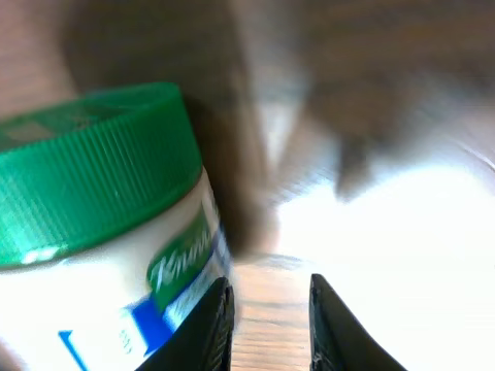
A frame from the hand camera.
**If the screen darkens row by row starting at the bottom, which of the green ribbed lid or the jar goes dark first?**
The jar

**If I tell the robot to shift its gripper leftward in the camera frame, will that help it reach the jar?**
Yes

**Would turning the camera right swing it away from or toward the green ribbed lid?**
Away from

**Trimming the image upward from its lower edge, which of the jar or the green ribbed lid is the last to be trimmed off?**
The green ribbed lid

